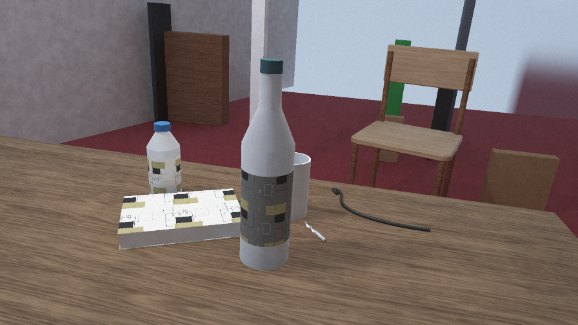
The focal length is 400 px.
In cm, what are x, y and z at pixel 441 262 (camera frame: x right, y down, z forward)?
(24.4, 16.0, 63.4)

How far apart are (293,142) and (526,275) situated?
419 millimetres

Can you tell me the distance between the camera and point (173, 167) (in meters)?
0.766

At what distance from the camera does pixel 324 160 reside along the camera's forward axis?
2846 mm

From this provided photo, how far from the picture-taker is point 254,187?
0.547m

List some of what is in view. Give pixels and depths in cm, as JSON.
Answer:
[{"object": "bottle", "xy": [267, 177], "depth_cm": 53.8}, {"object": "book", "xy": [178, 218], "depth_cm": 66.4}]

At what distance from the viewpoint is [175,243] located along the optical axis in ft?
2.107

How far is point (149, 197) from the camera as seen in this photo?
2.394ft

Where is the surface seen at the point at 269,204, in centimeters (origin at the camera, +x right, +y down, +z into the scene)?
(-2.6, 5.9, 55.3)

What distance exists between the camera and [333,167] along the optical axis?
8.892ft

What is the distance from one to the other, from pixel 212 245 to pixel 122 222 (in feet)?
0.490

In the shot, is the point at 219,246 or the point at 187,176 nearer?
the point at 219,246

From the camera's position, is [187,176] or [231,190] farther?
[187,176]

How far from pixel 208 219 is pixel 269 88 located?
0.871 ft

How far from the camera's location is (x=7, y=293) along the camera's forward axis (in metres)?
0.512

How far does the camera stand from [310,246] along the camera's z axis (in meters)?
0.657

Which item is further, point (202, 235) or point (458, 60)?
point (458, 60)

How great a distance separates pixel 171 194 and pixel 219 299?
0.935ft
